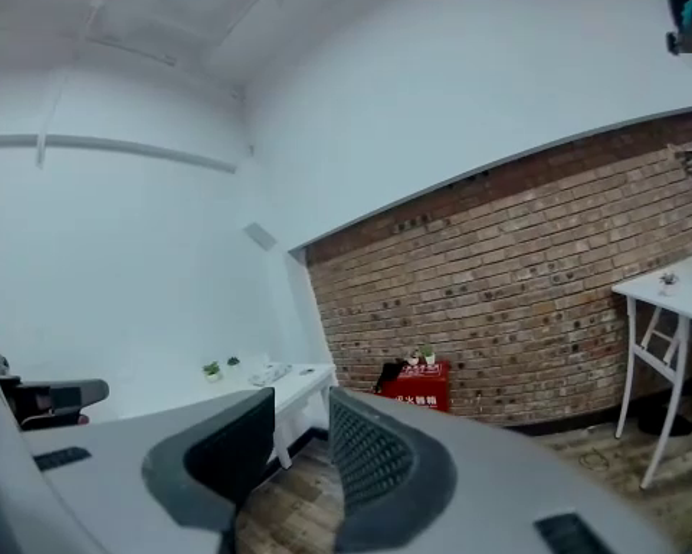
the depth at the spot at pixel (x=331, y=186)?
approximately 1169 millimeters
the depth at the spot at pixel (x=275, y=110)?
approximately 1290 millimeters
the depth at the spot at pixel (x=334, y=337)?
approximately 1444 millimeters
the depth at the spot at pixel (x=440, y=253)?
approximately 1090 millimeters
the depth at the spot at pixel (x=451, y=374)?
approximately 1093 millimeters
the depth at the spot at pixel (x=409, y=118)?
approximately 931 millimeters
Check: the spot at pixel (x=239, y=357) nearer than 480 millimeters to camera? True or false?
false
